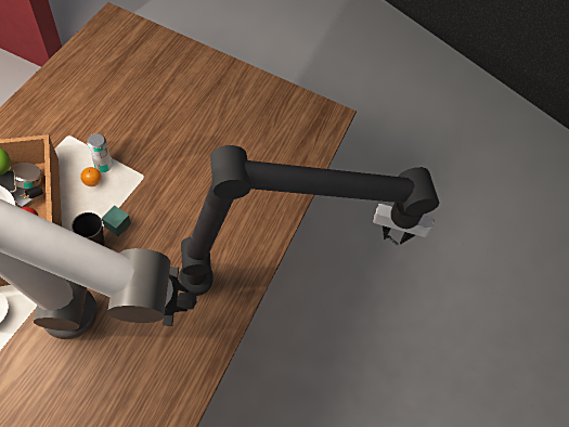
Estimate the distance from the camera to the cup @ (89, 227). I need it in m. 1.42
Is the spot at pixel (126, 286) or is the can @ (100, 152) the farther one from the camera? can @ (100, 152)
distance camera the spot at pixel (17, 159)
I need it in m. 1.51
